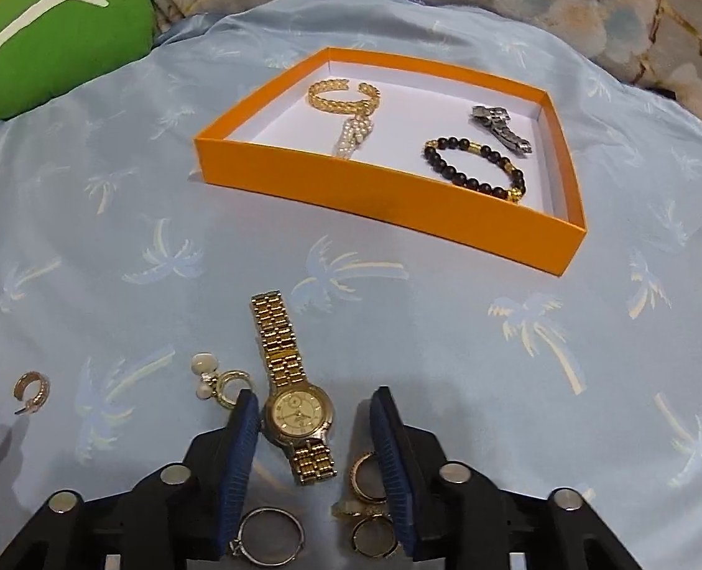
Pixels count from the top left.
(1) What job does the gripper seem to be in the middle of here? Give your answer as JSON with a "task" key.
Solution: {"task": "picking up jewelry and sorting it into a box"}
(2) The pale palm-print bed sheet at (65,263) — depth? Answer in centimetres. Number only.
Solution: 16.5
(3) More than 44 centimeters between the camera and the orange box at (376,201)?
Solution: no
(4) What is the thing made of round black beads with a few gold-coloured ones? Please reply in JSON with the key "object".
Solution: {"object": "beaded bracelet"}
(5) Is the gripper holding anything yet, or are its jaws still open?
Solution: Nothing held; jaws are open
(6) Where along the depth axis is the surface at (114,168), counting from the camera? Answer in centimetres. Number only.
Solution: 22.7
